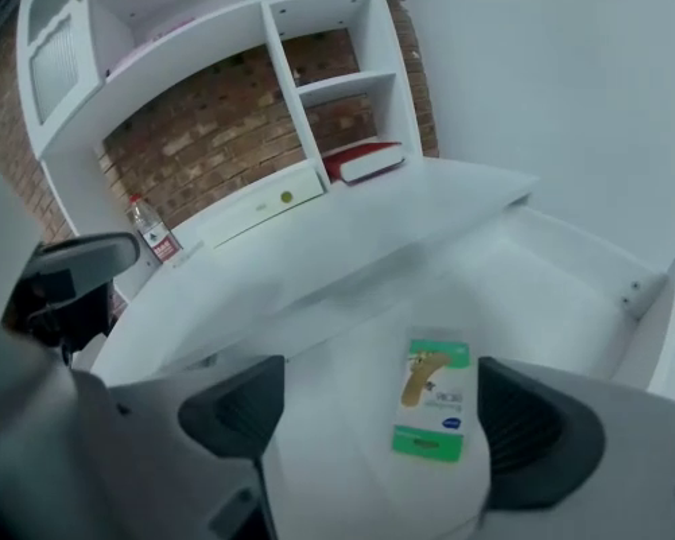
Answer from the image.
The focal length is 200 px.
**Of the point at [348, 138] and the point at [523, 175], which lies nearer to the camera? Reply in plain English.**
The point at [523, 175].

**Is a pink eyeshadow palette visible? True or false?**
false

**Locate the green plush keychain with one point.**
This photo doesn't show any green plush keychain.

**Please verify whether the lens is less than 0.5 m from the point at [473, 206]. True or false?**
true

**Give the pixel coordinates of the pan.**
I can't tell, because I don't see any pan.

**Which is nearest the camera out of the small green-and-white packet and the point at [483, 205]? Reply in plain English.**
That's the small green-and-white packet.

